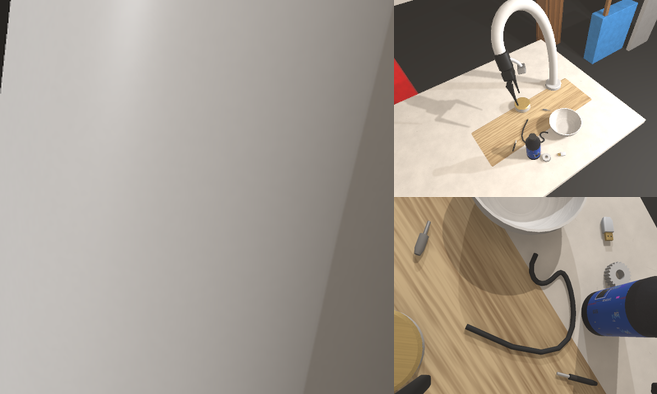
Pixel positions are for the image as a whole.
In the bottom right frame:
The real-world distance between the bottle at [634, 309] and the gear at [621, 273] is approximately 13.3 centimeters.
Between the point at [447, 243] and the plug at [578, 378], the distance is 23.5 centimeters.
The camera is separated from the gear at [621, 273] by 36.7 centimeters.
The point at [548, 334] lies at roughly 32.9 centimeters from the camera.
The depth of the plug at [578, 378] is 32.4 centimeters.
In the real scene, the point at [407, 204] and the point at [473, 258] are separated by 9.7 centimeters, point to point.
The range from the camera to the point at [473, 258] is 31.3 centimeters.
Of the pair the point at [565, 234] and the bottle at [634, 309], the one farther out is the point at [565, 234].
